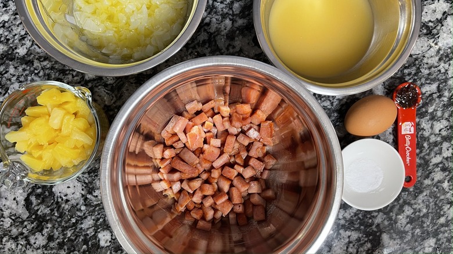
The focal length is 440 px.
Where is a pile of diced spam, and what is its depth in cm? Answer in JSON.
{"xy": [216, 162], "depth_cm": 43.7}
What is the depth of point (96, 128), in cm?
43.1
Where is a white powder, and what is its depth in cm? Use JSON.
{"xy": [363, 176], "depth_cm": 47.2}
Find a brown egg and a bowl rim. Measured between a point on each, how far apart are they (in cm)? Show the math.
Brown egg: at (370, 116), depth ≈ 44.4 cm
Bowl rim: at (369, 153), depth ≈ 47.3 cm
Offset across the image ≈ 4.1 cm
Depth offset = 47.3 - 44.4 = 2.9 cm
Straight-line distance = √(offset across the image² + depth offset²) = √(4.1² + 2.9²) = 5.0 cm
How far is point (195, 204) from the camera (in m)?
0.44
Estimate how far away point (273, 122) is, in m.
0.44
